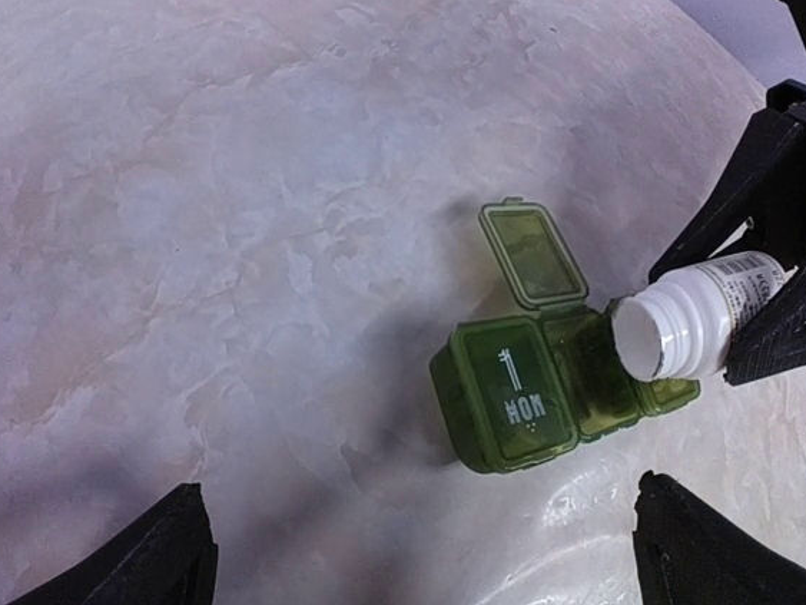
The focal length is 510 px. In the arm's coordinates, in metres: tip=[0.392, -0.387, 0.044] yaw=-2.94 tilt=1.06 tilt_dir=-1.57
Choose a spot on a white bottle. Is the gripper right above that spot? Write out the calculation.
White bottle: pixel (675, 327)
Spot straight below the gripper: (380, 522)
Error right in the picture ~ 0.066 m
Error up in the picture ~ 0.042 m
Picture right, in the arm's axes = (cos(yaw), sin(yaw)) = (cos(-2.94), sin(-2.94)) = (-0.980, -0.200)
Picture up, in the arm's axes = (-sin(yaw), cos(yaw)) = (0.200, -0.980)
Move = error right * picture right + error up * picture up = 0.066 * (-0.980, -0.200) + 0.042 * (0.200, -0.980) = (-0.056, -0.054) m
Goal = tip + move = (0.392, -0.387) + (-0.056, -0.054) = (0.336, -0.441) m
Length of the move = sqrt((-0.056)**2 + (-0.054)**2) = 0.078 m
Lined up (within 0.02 m)? 0.078 >= 0.02, so no
